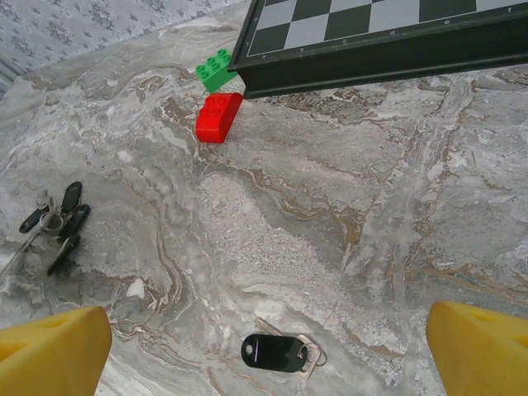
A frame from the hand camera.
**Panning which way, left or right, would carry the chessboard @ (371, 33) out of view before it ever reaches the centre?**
left

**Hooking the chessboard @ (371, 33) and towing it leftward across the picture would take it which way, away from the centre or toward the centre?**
toward the centre

